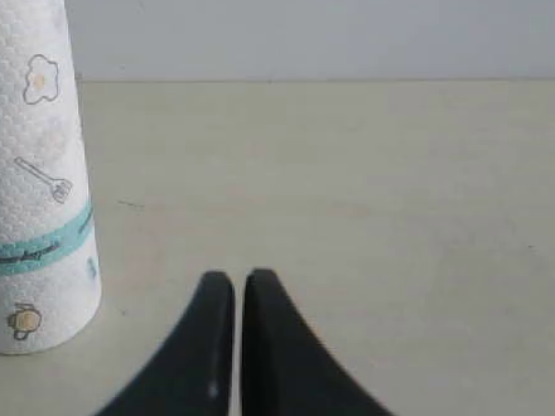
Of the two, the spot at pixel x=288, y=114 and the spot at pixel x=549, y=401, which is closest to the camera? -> The spot at pixel x=549, y=401
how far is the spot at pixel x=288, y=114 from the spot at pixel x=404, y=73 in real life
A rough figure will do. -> Roughly 0.15 m
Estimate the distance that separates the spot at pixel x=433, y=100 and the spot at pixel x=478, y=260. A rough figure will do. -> Roughly 0.26 m
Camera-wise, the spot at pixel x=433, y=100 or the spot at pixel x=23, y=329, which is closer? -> The spot at pixel x=23, y=329
